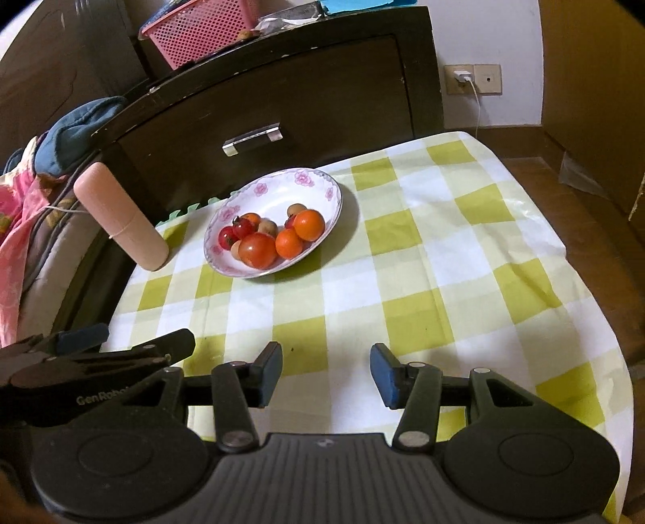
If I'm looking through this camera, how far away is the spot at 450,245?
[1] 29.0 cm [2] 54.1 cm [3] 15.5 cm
1

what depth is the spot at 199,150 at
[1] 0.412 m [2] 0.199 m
1

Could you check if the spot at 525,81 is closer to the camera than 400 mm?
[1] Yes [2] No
2

